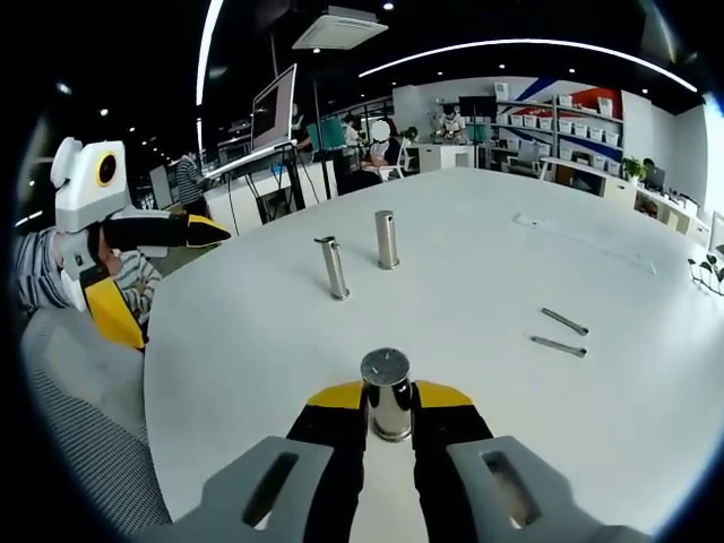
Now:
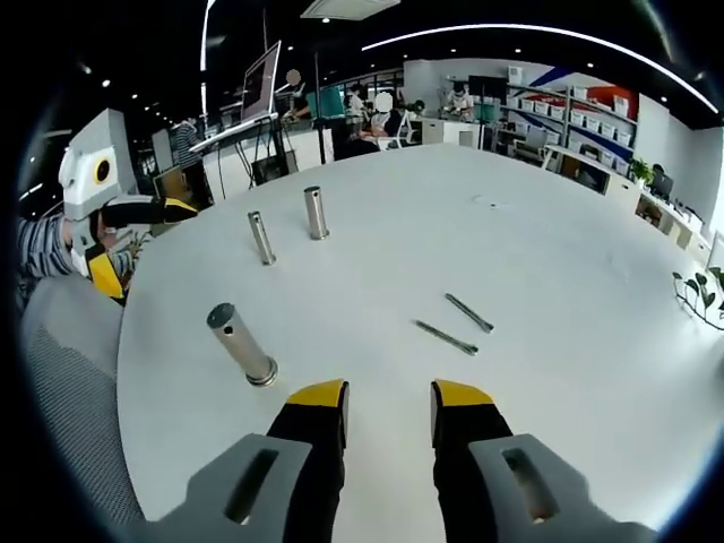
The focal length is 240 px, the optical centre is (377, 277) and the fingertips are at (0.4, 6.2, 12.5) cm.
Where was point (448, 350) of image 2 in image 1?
[564, 357]
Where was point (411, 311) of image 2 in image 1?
[518, 328]
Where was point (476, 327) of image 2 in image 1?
[575, 333]
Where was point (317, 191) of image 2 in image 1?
[390, 216]
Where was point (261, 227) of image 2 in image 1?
[336, 255]
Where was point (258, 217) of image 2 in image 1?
[334, 243]
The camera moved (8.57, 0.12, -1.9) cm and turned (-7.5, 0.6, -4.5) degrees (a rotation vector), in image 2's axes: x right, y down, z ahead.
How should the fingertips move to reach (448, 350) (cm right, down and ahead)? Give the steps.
Match in image 1: (564, 357)
Lens distortion: too large to triangulate
Depth by eye ≈ 16.4 cm
Right of the camera ≈ 5.2 cm
Down from the camera ≈ 5.3 cm
Offset = (right, down, depth) − fingertips = (5.2, 5.3, 16.4) − (0.4, 6.2, 12.5) = (4.8, -0.9, 3.9) cm
Between the fingers? no
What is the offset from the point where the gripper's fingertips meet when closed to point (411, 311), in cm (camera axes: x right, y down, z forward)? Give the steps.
Match in image 1: (518, 328)
Lens distortion: too large to triangulate
Depth by eye ≈ 19.5 cm
Right of the camera = (x − centre x) × depth / focal length = (411 − 377) × 19.5 / 240 = 2.8 cm
Down from the camera = (y − centre y) × depth / focal length = (311 − 277) × 19.5 / 240 = 2.8 cm
Offset = (right, down, depth) − fingertips = (2.8, 2.8, 19.5) − (0.4, 6.2, 12.5) = (2.4, -3.4, 7.0) cm
Between the fingers? no
